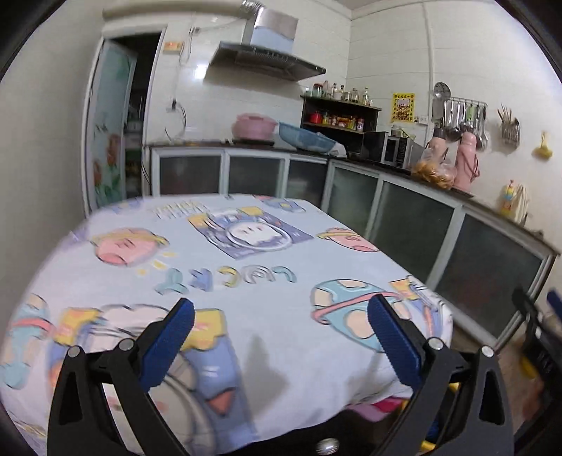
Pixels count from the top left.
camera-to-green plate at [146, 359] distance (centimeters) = not in frame
the cartoon-print cloth-covered counter at [245, 253] camera depth (centimeters) = 43.9
